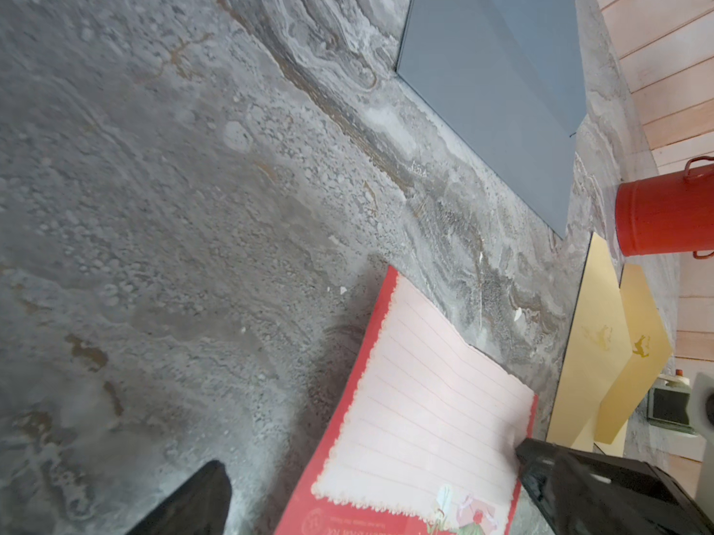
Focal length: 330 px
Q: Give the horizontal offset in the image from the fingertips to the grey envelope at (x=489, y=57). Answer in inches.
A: Just about 2.7 in to the right.
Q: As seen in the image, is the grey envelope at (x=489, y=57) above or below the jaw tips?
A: The grey envelope at (x=489, y=57) appears above the jaw tips in the image.
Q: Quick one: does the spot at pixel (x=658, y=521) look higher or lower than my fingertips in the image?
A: The spot at pixel (x=658, y=521) is lower in the image.
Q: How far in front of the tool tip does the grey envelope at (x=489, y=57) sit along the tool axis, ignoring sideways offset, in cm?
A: Still 20.7 cm.
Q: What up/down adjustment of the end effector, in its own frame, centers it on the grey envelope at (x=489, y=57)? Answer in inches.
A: It's 4.7 in up in the gripper's frame.
